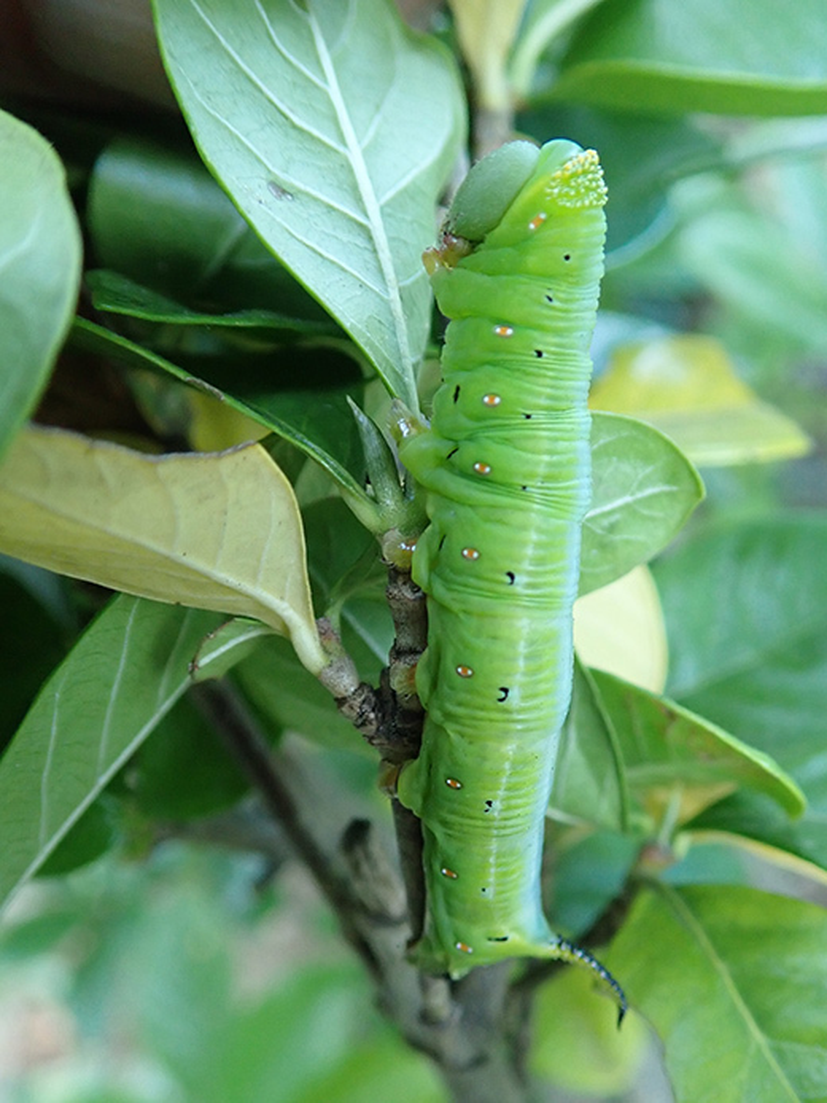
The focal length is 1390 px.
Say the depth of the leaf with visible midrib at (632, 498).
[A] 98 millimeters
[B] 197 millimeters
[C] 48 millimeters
A
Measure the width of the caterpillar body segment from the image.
10 millimeters
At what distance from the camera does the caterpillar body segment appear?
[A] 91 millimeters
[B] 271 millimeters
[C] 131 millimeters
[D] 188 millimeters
A
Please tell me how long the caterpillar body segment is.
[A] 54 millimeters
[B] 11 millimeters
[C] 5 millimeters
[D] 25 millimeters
A
